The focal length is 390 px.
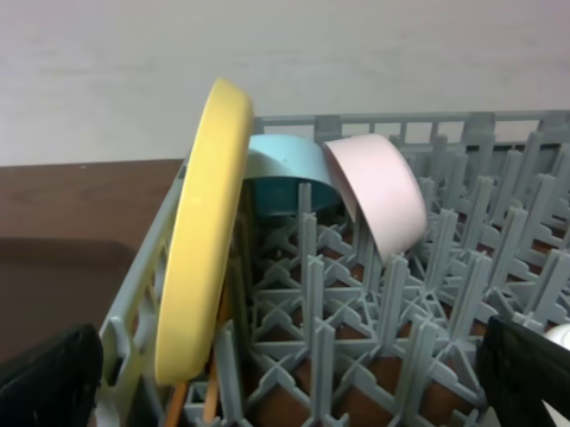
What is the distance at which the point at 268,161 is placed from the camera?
0.32 metres

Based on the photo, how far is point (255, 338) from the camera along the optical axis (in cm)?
29.2

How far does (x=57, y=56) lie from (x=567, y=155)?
0.68 metres

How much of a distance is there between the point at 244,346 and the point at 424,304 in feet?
0.49

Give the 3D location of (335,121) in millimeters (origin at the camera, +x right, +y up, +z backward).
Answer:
(62, 112, -471)

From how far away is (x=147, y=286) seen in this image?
0.24 meters

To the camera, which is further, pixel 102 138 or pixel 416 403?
pixel 102 138

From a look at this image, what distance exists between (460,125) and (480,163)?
0.06 m

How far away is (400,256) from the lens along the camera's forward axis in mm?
247

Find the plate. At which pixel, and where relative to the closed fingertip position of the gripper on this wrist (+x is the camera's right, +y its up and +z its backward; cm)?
[204,225], offset (-3.4, 2.9, -7.2)

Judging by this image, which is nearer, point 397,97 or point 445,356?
point 445,356

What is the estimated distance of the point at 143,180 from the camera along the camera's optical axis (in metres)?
0.55

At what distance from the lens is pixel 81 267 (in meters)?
0.39

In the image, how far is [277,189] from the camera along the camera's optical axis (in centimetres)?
37.9

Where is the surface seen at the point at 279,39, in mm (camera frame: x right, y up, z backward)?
(-7, 241, -531)

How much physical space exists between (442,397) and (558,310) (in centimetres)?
12.7

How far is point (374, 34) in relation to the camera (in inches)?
21.10

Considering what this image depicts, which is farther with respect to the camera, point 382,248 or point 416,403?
point 382,248
